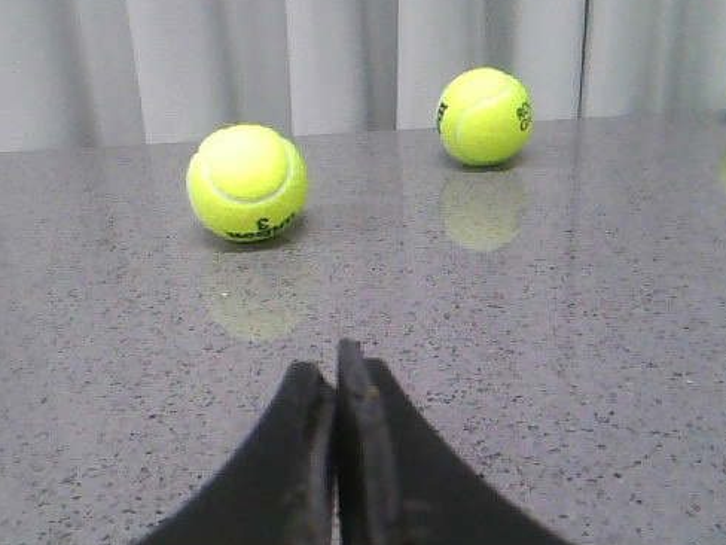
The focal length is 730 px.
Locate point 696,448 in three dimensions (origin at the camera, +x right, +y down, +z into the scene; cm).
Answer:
(10.8, 5.7, 24.5)

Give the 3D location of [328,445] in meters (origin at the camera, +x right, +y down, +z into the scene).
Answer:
(-0.005, 0.024, 0.101)

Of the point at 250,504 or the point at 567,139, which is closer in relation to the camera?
the point at 250,504

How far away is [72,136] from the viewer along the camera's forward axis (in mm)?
691

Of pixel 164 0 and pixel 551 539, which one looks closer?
pixel 551 539

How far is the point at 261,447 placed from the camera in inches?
3.56

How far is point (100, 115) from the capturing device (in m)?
0.686

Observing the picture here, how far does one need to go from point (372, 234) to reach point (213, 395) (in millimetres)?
175

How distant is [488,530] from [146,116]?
0.653 m

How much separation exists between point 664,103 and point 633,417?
1.600 feet

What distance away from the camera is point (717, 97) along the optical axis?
0.662 metres

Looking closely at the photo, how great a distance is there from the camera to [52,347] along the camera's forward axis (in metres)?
0.334

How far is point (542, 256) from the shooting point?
391 millimetres

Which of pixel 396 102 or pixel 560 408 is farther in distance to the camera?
pixel 396 102

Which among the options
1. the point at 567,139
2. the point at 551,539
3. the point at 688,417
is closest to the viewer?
the point at 551,539

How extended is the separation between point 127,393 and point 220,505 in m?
0.236

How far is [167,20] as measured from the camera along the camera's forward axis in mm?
630

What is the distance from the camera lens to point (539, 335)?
0.316m

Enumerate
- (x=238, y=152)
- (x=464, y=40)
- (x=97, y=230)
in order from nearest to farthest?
(x=238, y=152) < (x=97, y=230) < (x=464, y=40)

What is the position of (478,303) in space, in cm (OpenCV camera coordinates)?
(5.4, 1.4, 34.8)

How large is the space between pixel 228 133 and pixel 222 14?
0.274m

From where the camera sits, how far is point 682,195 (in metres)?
0.459

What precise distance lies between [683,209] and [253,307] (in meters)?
0.261
